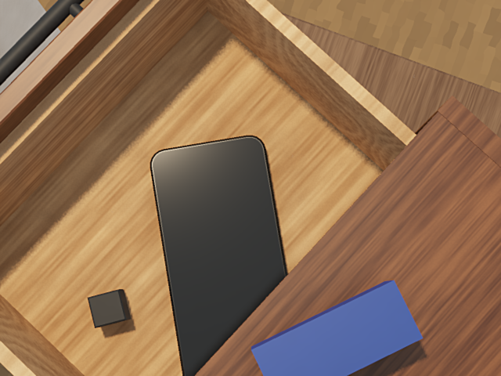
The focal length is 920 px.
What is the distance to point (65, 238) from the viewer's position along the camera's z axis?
0.594 metres

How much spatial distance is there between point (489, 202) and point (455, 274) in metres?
0.040

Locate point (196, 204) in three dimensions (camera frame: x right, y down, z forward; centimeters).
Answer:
(-3.5, 1.1, 58.8)

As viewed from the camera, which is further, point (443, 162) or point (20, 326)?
point (20, 326)

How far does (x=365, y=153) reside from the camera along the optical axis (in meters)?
0.598

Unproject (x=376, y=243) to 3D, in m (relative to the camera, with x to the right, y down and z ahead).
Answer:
(0.063, 0.028, 0.461)

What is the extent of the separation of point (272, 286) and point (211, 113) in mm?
120

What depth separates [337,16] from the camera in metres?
1.645

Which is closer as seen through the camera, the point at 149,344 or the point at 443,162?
the point at 443,162

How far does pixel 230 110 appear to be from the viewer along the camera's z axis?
0.603m

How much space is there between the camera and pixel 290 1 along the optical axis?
1648 millimetres

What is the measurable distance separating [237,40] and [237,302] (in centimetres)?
17.3

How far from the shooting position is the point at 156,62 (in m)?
0.602

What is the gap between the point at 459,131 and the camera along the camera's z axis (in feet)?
1.535

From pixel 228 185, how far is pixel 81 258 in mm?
106

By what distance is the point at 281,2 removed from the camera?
5.408 feet

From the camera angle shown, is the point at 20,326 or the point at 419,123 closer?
the point at 20,326
